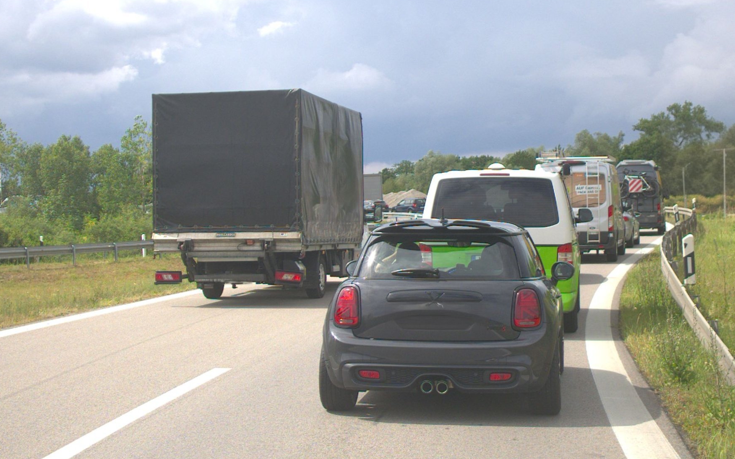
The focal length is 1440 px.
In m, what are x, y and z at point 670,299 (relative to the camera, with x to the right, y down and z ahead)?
(4.03, 0.92, 19.20)

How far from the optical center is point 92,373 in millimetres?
13254

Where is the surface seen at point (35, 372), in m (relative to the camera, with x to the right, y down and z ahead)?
(-3.12, 1.33, 13.47)

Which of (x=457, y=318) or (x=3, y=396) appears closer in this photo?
(x=457, y=318)

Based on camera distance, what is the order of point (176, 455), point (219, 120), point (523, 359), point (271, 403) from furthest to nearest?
point (219, 120) → point (271, 403) → point (523, 359) → point (176, 455)

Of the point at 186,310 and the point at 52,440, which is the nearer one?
the point at 52,440

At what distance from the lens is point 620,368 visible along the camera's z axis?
13563 millimetres

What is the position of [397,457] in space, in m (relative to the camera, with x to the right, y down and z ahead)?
(0.18, 1.38, 8.80)

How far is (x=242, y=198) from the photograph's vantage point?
21036 mm

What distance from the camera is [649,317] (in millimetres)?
18133

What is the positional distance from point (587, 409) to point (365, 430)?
1.91 metres

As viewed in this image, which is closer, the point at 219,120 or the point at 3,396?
the point at 3,396

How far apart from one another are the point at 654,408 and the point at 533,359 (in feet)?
5.33

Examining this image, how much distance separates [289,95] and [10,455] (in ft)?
41.7

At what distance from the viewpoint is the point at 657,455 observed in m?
8.88

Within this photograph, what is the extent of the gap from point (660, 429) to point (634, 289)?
1500 cm

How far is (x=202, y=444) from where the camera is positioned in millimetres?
9230

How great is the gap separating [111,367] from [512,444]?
5558mm

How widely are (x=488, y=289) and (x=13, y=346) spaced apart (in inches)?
300

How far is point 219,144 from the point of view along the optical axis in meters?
21.2

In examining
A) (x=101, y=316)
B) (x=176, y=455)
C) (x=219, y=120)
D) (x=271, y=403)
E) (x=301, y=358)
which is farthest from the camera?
(x=219, y=120)

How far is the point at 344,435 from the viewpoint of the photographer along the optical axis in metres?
9.66

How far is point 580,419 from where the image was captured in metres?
10.3
